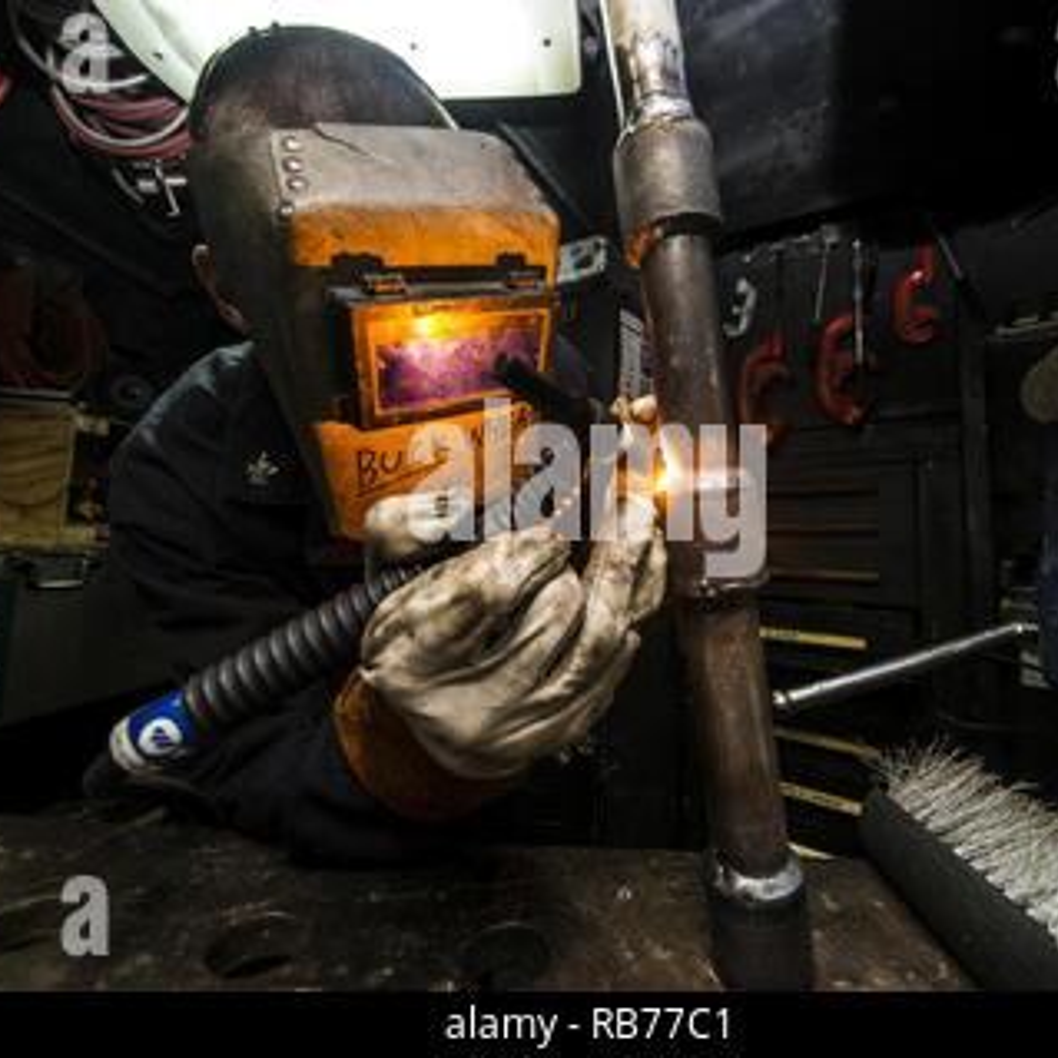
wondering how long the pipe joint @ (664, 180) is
8.8cm
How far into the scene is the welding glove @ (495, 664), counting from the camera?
41.7cm
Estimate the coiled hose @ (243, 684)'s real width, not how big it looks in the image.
4.2cm
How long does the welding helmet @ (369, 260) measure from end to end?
34.4cm
